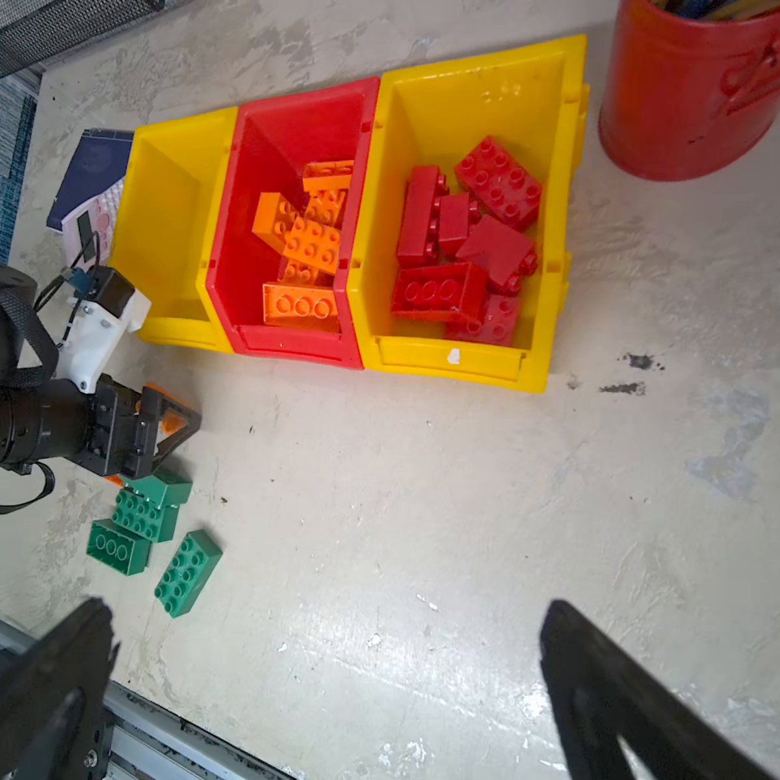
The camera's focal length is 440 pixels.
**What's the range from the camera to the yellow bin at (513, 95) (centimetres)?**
27.3

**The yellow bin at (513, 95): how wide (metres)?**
0.120

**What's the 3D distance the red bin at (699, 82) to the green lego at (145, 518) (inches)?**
18.8

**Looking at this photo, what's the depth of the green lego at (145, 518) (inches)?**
16.3

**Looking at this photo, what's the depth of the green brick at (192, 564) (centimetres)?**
37.7

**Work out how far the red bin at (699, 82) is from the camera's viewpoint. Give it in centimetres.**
20.9

